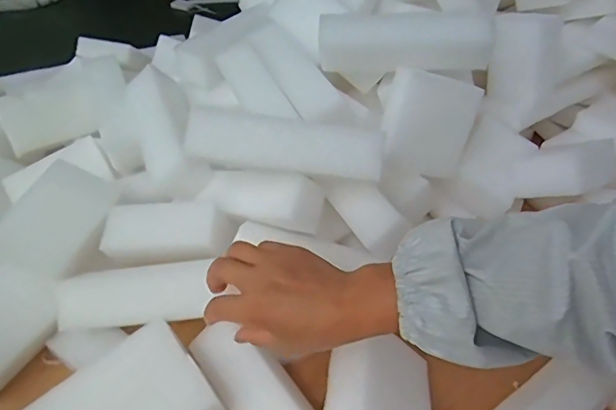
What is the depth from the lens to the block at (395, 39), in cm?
58.7
